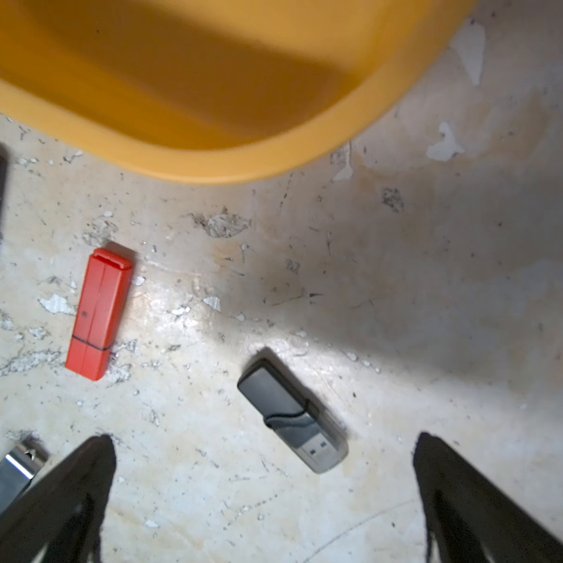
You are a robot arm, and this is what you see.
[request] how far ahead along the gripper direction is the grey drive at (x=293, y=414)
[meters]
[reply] Something like 0.032 metres.
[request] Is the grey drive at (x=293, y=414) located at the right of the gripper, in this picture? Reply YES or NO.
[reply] YES.
